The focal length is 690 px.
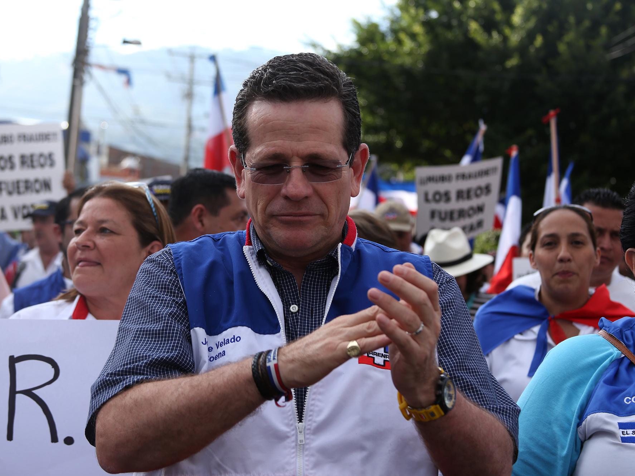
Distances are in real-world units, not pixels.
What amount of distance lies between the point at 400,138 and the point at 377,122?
93 centimetres

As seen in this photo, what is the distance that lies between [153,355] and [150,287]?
0.76 ft

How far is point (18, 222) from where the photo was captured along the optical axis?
7.82m

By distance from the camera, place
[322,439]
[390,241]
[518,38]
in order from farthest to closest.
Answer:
[518,38], [390,241], [322,439]

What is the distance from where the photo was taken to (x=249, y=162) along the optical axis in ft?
6.76

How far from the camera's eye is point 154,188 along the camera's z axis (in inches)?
202

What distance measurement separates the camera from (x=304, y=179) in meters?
2.02

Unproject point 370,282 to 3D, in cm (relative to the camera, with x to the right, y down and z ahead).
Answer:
(16, 13, 204)

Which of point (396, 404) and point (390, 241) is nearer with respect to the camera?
point (396, 404)

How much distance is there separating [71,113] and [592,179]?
526 inches

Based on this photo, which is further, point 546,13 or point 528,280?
point 546,13

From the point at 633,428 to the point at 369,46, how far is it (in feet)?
68.9

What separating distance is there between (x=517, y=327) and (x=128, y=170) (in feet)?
141

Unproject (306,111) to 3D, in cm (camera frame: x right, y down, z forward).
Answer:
(-3, -37, 200)

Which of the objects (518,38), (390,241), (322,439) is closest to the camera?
(322,439)

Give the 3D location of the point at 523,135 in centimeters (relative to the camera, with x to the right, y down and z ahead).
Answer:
(553, -276, 1855)

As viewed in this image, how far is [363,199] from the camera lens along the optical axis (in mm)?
10388

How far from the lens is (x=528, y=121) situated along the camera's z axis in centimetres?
1913

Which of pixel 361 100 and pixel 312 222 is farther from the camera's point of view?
pixel 361 100

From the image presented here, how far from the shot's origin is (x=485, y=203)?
28.9 feet

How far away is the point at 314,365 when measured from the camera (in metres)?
1.59

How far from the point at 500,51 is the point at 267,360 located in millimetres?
18971

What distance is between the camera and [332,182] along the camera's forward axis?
2.05m
